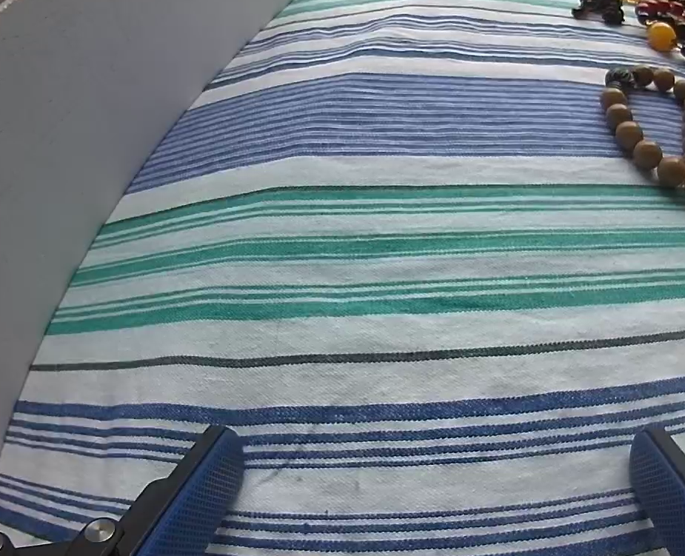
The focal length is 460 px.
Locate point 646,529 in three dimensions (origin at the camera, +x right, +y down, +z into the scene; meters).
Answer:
(0.073, 0.063, 0.082)

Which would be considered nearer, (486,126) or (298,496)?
(298,496)

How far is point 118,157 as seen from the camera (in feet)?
0.569

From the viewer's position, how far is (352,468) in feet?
0.352

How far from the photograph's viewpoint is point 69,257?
0.520ft

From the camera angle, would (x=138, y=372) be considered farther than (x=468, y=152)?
No

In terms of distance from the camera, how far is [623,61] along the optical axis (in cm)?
18.2

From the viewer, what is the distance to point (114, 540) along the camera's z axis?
0.225 ft

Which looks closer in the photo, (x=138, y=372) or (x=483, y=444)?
(x=483, y=444)

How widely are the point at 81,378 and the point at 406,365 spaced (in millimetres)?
109

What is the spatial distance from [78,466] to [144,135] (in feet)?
0.446

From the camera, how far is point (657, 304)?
11.4cm

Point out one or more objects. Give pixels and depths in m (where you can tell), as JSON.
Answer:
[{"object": "striped cloth", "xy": [440, 272], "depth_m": 0.133}, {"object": "white board", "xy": [32, 146]}, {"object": "brown bead bracelet", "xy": [658, 132]}]

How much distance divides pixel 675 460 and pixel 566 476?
29 mm

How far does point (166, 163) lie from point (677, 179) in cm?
20.6

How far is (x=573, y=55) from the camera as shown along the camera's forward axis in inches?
7.41

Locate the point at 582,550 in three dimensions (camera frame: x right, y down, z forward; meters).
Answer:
(0.055, 0.066, 0.084)

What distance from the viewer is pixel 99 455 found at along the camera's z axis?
0.120 meters
